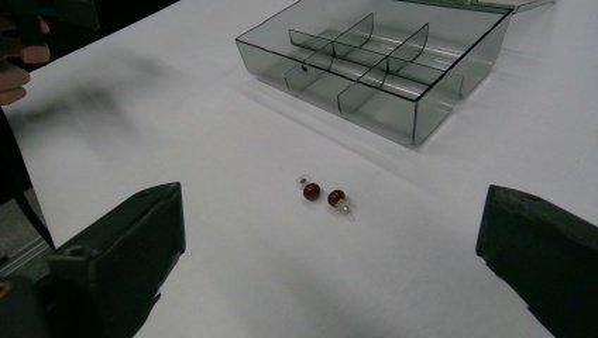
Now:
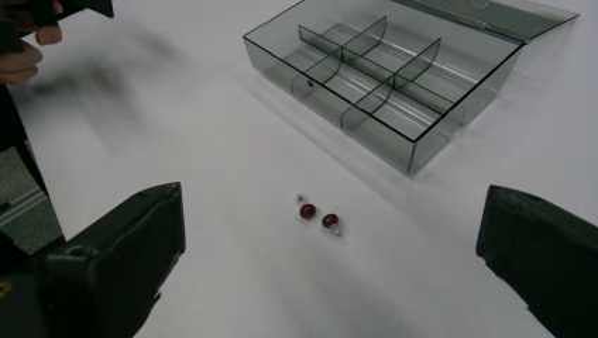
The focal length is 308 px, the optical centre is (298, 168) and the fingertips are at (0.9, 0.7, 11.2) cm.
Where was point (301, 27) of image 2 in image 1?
[291, 31]
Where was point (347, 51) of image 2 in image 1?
[339, 44]
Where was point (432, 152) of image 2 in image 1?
[435, 124]
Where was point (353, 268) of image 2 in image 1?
[365, 242]
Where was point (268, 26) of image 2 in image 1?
[262, 28]
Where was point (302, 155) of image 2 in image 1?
[302, 143]
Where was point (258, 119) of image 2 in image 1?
[256, 117]
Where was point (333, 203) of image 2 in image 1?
[337, 181]
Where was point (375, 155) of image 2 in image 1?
[377, 135]
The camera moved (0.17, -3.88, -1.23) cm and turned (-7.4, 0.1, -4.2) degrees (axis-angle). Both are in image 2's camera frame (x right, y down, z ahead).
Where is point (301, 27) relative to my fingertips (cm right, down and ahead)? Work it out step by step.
Same point in image 1: (291, 31)
Lens distortion: small
Without the rotation = (291, 31) rotated by (7.4, -0.1, 4.2) degrees = (302, -20)
Shift in y = -20 - 27 = -47 px
Pixels from centre = -20 - 168 = -188 px
Depth = (focal length × move down - pixels from centre × move ahead) / shift = (308 × (-3.88) - (-188) × (-1.23)) / (-47) = (-1195.04 - 231.24) / (-47) = -1426.28 / (-47) = 30.3 cm
Right of the camera ≈ 0.3 cm
Down from the camera ≈ -14.1 cm
From the fingertips = (right, down, depth) - fingertips = (0.3, -14.1, 30.3) - (0.9, 0.7, 11.2) = (-0.6, -14.8, 19.1) cm
Is that point where the fingertips would close? no
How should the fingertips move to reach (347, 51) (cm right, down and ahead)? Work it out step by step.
Same point in image 1: (339, 44)
Lens distortion: small
Without the rotation = (339, 44) rotated by (7.4, -0.1, 4.2) degrees = (352, -1)
Shift in y = -1 - 51 = -52 px
Pixels from centre = -1 - 168 = -169 px
Depth = (focal length × move down - pixels from centre × move ahead) / shift = (308 × (-3.88) - (-169) × (-1.23)) / (-52) = (-1195.04 - 207.87) / (-52) = -1402.91 / (-52) = 27.0 cm
Right of the camera = (x - centre x) × depth / focal length = (347 - 298) × 27.0 / 308 = 4.3 cm
Down from the camera = (y - centre y) × depth / focal length = (51 - 168) × 27.0 / 308 = -10.3 cm
From the fingertips = (right, down, depth) - fingertips = (4.3, -10.3, 27.0) - (0.9, 0.7, 11.2) = (3.4, -11.0, 15.8) cm
Is that point where the fingertips would close? no
